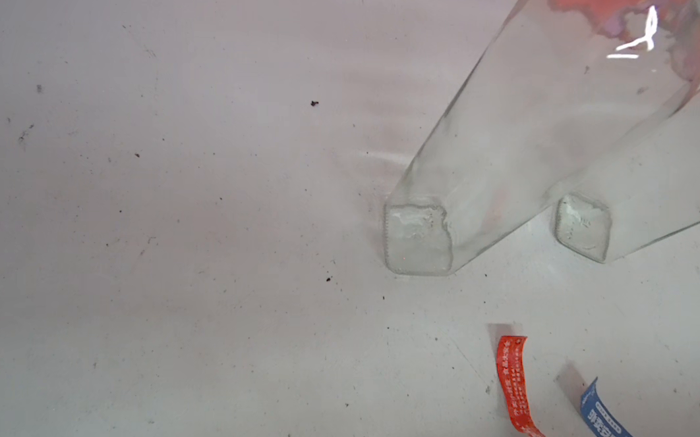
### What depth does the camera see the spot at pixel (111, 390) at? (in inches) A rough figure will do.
Maybe 9 in.

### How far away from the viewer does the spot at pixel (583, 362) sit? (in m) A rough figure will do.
Around 0.31 m.

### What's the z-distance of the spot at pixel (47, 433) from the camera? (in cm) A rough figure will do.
Around 23 cm.

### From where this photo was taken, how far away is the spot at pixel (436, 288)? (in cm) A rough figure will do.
Somewhere near 30 cm.

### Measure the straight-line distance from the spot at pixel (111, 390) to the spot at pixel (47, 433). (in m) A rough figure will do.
Estimated: 0.03 m.

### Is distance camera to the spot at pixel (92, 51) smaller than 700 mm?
yes

